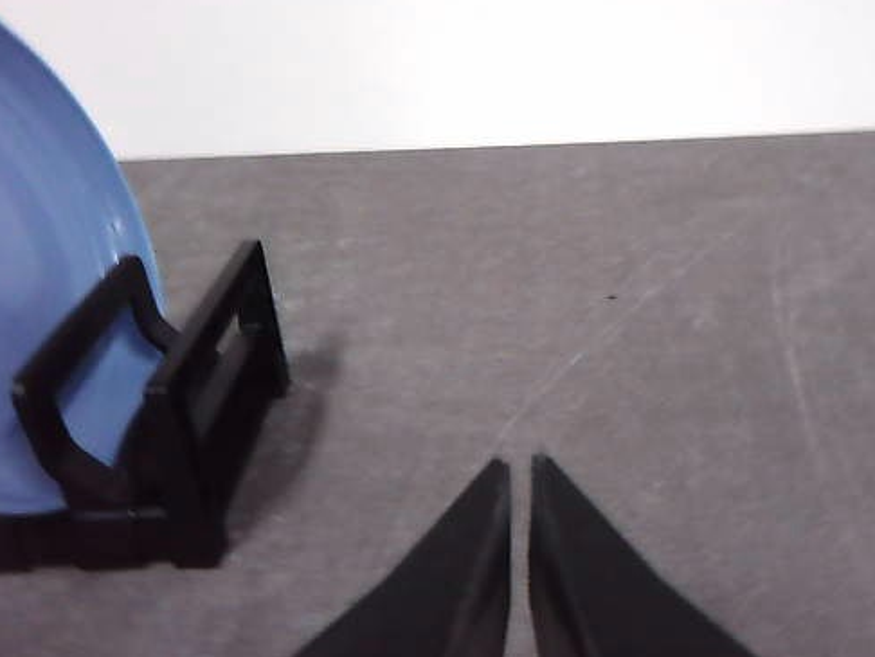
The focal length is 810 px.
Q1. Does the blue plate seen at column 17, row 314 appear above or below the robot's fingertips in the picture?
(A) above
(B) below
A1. A

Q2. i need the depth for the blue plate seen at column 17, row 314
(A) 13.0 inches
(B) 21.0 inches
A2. A

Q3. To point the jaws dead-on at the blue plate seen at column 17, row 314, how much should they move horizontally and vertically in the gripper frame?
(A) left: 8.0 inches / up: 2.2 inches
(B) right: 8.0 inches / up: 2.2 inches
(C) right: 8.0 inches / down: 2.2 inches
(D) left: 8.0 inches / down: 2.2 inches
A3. D

